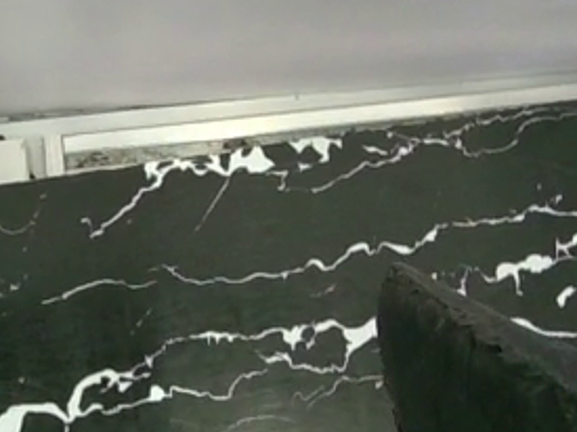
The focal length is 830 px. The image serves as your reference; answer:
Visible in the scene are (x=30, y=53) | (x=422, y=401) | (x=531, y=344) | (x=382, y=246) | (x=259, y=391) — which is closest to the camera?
(x=531, y=344)

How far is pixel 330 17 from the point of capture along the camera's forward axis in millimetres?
369

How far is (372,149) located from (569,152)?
100 mm

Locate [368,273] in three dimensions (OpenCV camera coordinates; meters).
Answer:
(0.036, 0.027, 0.408)

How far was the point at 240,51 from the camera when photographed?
391mm

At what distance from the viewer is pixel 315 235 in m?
0.407

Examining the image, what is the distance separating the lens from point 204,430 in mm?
377

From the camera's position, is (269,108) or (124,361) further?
(269,108)

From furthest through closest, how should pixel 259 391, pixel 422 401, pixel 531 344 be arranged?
pixel 259 391 > pixel 422 401 > pixel 531 344

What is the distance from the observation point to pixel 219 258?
0.396 meters

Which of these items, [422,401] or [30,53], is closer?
[422,401]

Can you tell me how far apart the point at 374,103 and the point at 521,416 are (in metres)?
0.345

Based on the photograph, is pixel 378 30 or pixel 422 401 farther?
pixel 378 30

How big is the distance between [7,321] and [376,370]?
0.173m

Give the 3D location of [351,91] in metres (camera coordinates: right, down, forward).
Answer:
(0.031, -0.065, 0.435)

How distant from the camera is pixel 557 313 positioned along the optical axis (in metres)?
0.420

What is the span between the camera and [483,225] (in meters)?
0.423

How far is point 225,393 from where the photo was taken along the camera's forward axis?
1.256 ft

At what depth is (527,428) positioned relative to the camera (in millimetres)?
97

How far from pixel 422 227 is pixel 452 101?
0.070 metres

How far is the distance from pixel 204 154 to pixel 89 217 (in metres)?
0.066

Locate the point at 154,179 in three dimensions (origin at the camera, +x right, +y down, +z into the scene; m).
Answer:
(-0.066, -0.018, 0.399)

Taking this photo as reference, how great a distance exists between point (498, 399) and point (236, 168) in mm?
311
